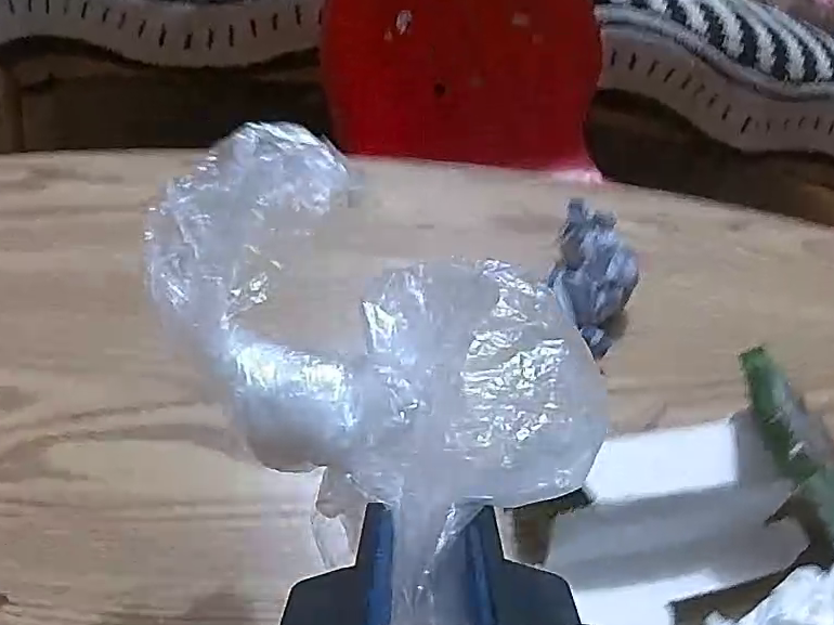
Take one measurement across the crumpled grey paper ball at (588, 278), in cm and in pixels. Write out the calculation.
True span ≈ 4.0 cm
Edges: (552, 268), (633, 291)
Span in the image = √((633 - 552)² + (291 - 268)²) = 84 px
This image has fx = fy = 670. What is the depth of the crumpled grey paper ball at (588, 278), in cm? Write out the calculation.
Depth = focal length · true span / span in the image = 670 · 4.0 / 84 = 31.9 cm
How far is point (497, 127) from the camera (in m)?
0.700
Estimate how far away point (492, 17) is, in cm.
63.9
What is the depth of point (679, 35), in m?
0.831
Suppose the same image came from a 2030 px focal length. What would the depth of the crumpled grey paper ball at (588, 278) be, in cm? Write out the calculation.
Depth = focal length · true span / span in the image = 2030 · 4.0 / 84 = 96.7 cm
